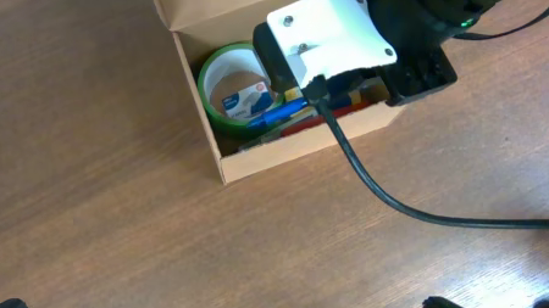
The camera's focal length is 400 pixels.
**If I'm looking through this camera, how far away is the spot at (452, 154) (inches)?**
Depth: 17.8 inches.

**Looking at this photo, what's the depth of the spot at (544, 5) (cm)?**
Its depth is about 50.6 centimetres.

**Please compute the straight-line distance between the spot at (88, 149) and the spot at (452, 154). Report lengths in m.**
It's about 0.402 metres.

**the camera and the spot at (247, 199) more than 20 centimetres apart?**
yes

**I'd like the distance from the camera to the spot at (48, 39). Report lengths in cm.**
About 46.4 centimetres from the camera.

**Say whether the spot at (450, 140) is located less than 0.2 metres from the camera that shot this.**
no

